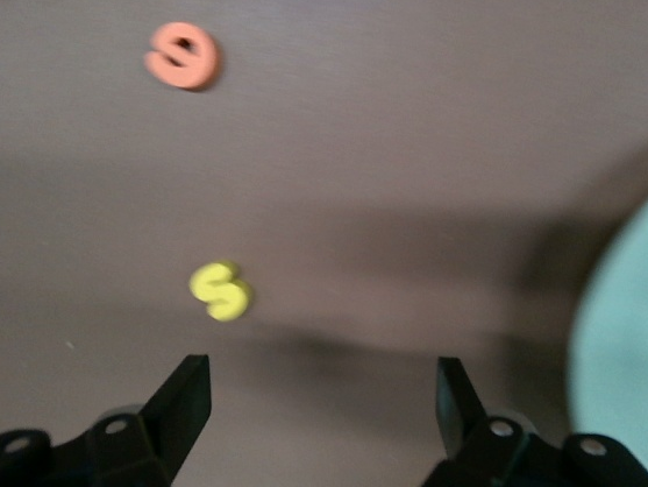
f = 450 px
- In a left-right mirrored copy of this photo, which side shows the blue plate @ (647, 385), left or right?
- left
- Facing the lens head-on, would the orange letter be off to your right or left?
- right
